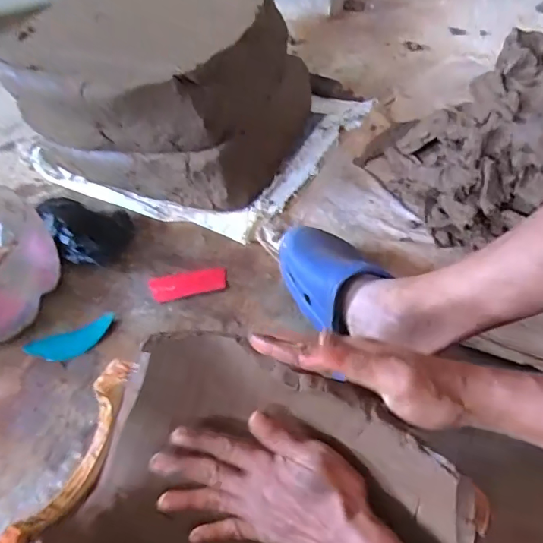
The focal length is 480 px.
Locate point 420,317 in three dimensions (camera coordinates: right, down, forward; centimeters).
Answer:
(14.9, 4.6, 47.4)

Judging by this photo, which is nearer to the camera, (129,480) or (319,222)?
(129,480)

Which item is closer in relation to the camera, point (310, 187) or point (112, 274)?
point (112, 274)

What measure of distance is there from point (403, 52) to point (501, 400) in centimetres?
98.6

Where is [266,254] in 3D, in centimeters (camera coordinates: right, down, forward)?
(-0.8, -2.5, 70.6)

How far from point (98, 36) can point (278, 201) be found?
0.36 meters

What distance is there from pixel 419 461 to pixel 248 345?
0.520ft

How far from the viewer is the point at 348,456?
40.4 centimetres

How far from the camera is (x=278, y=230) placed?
2.356ft

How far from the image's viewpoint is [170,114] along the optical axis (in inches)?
26.63

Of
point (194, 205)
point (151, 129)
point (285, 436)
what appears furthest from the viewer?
point (194, 205)

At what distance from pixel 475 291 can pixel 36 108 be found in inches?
26.93

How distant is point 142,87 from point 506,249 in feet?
1.62

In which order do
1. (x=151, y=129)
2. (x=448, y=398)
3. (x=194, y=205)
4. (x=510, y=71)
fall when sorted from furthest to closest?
(x=194, y=205) → (x=151, y=129) → (x=510, y=71) → (x=448, y=398)

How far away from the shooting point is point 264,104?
80.0cm

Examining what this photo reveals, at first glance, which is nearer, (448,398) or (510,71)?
(448,398)

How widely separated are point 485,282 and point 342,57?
0.82 metres

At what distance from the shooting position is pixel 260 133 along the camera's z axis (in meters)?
0.80

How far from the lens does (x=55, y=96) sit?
691 mm

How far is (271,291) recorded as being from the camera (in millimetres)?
674

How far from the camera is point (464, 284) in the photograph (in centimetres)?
45.0

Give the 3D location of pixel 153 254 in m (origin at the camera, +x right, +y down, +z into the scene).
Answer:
(-0.186, -0.026, 0.752)

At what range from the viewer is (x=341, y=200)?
30.69 inches
